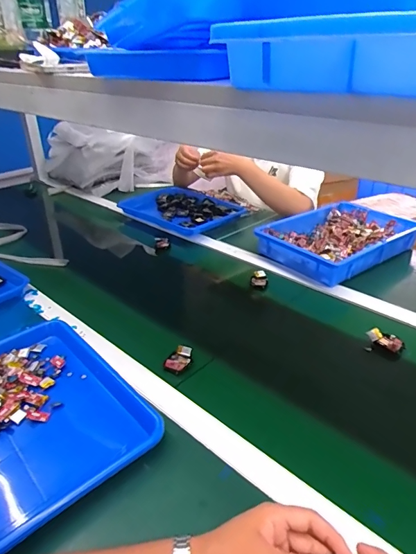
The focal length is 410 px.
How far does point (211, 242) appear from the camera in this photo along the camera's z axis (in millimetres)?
1026

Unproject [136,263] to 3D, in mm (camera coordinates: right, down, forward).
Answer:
(-341, -65, 1948)

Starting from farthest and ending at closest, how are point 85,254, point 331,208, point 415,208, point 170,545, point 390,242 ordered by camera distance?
point 415,208 → point 85,254 → point 331,208 → point 390,242 → point 170,545

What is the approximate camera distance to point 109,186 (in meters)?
1.369

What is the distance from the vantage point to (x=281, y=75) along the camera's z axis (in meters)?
0.283

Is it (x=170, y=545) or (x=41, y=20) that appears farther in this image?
(x=41, y=20)

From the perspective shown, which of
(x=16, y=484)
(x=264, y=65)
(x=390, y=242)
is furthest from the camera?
(x=390, y=242)

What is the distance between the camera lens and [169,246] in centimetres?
103.7

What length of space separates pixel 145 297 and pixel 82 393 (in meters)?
1.606

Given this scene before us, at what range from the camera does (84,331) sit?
730 mm

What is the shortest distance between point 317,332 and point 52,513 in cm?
97.6

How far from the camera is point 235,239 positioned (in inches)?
44.98

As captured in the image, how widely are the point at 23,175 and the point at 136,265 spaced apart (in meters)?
0.672

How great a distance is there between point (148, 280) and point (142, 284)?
4.3cm

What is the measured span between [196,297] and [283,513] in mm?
1934

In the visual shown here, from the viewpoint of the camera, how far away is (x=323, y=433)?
572 millimetres

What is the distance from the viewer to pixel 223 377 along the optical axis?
2.070 feet

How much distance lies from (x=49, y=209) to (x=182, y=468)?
124.7 cm

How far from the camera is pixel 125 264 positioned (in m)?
1.906

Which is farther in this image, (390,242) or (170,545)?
(390,242)

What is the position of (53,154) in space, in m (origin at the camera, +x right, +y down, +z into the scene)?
(-0.525, -0.415, 1.375)

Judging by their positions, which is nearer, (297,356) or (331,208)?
(331,208)

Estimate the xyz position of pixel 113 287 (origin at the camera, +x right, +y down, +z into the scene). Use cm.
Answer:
(-46.2, 5.2, 197.8)
